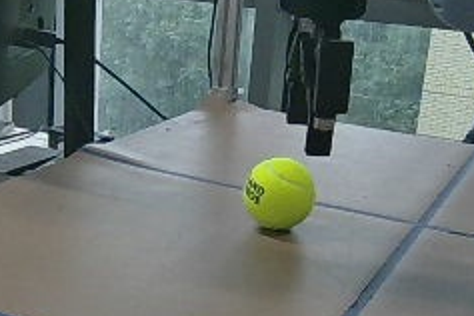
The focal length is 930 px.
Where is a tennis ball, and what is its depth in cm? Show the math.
Location: (279, 195)
Edges: (243, 194), (315, 194)
Span in pixels = 315 - 243 = 72 px
Actual span ~ 6.7 cm
Distance = focal length * actual span / span in pixels = 930 * 6.7 / 72 = 86.5 cm
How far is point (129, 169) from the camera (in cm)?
104.8
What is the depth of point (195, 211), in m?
0.916
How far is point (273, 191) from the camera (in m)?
0.851
